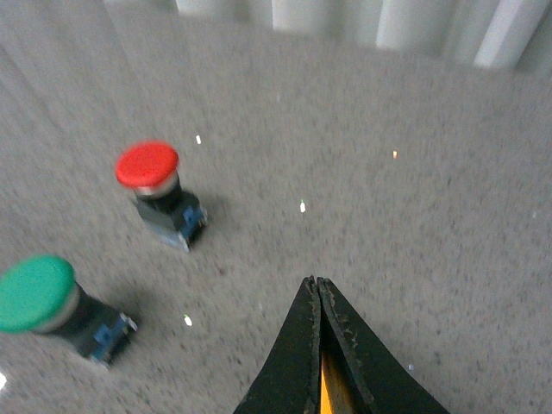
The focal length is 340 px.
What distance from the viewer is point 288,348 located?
7.0 centimetres

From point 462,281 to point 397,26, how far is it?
12.43 inches

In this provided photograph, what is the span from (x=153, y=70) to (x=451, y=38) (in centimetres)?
36.7

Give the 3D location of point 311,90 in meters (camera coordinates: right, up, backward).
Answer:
(0.038, 0.130, -0.369)

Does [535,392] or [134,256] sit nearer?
[535,392]

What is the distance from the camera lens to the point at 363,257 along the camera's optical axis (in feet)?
0.808

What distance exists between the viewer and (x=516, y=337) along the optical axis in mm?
208

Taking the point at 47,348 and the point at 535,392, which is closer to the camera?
the point at 535,392

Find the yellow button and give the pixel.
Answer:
(325,392)

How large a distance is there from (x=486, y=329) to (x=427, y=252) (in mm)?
60

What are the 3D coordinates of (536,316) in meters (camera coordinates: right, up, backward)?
(0.164, -0.066, -0.215)

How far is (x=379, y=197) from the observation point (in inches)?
10.95

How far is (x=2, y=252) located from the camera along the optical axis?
10.39 inches

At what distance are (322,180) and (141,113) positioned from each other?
0.210 metres

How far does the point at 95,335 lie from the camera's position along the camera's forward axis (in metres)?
0.185

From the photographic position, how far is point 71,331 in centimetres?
17.4

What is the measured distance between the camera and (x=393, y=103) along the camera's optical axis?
348mm

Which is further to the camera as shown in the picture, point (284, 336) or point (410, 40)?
point (410, 40)
